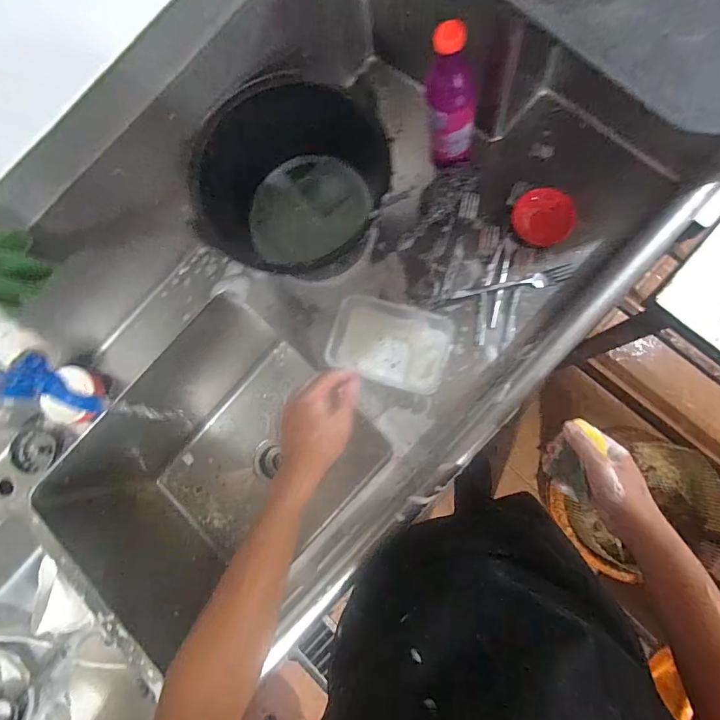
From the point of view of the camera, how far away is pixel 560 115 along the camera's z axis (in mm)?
676

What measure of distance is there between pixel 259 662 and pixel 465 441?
351 mm

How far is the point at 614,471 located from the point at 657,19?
432mm

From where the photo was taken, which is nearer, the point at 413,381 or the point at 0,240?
the point at 0,240

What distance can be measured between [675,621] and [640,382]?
113.7cm

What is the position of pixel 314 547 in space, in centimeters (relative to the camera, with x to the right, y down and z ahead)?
(-6.8, 28.4, 62.3)

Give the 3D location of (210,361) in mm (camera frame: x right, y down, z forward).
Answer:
(-356, 6, 1011)

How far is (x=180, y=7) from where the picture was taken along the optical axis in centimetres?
51.1

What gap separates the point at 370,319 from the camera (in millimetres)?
652

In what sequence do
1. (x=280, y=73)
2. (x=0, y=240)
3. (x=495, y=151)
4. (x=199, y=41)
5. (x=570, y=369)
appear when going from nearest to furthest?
(x=0, y=240), (x=199, y=41), (x=280, y=73), (x=495, y=151), (x=570, y=369)

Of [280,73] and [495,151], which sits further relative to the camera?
[495,151]

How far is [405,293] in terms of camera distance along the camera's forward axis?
0.679 meters

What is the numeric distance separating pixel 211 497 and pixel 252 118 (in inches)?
32.95

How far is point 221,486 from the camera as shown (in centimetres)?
104.0

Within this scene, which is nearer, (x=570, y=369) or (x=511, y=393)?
(x=511, y=393)

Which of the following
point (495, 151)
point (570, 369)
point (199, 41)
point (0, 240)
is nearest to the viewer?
point (0, 240)

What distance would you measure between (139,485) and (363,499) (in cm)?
65.1

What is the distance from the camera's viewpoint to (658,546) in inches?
15.98

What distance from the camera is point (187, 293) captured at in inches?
29.28

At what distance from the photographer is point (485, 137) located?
0.681 metres

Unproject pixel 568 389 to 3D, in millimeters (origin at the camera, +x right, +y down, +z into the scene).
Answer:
(667, 95, 1329)

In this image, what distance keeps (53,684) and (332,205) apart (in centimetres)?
103.8

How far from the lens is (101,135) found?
537 millimetres
